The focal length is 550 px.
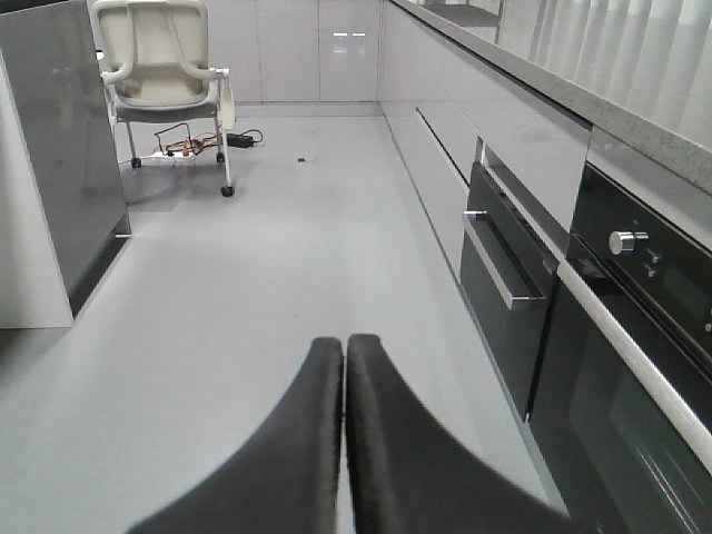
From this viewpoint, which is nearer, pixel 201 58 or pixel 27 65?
pixel 27 65

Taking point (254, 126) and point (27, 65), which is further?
point (254, 126)

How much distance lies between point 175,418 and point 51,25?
1170 mm

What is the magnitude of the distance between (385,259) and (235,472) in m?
1.97

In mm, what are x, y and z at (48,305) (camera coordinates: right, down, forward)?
(-877, 184, 1649)

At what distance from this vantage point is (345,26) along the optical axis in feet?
12.26

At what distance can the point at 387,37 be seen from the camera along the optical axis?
3327 millimetres

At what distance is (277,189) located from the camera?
2.66 meters

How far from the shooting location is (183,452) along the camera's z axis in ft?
4.10

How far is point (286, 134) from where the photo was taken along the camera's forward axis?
3.48 m

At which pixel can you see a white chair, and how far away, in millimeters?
(161, 67), 2284 millimeters

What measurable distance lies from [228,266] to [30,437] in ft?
2.81

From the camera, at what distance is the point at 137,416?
1.34m

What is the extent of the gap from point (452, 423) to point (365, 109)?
2977mm

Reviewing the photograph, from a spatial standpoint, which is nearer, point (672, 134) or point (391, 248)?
point (672, 134)

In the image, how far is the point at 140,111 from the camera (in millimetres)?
2358

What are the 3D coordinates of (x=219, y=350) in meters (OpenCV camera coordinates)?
(-0.350, 0.305, 1.562)

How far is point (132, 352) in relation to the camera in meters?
1.56
